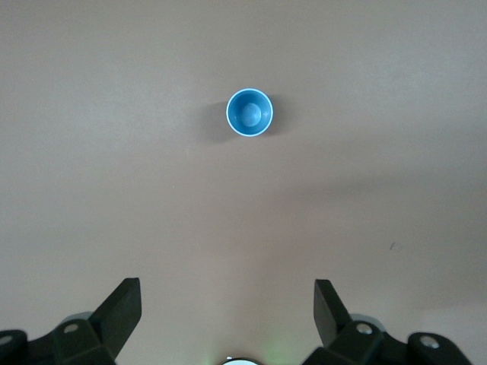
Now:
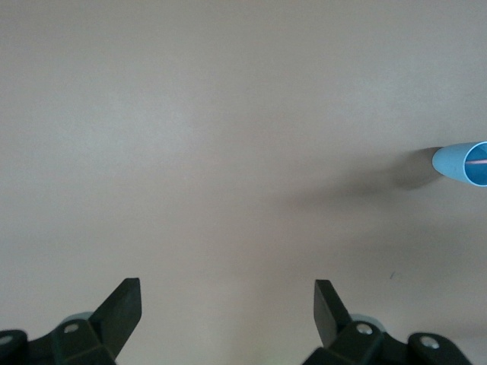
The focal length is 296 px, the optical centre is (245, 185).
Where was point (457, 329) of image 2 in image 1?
[458, 298]
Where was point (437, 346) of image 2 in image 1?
on the gripper
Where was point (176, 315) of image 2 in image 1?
[181, 299]
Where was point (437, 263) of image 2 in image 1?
[436, 234]
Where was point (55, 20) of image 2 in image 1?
out of view
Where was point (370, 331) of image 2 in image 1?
on the gripper
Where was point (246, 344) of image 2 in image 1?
[251, 324]
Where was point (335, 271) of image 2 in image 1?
[336, 247]
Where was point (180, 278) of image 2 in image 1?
[183, 263]
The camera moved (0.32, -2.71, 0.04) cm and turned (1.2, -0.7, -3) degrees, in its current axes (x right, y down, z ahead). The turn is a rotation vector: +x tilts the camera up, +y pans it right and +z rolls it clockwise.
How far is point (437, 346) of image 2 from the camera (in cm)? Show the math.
Same point in image 1: it moves with the camera, so can't triangulate
Estimated depth ~ 9.4 cm
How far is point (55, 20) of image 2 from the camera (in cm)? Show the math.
Same point in image 1: out of view, so can't triangulate
Estimated depth ~ 55.6 cm
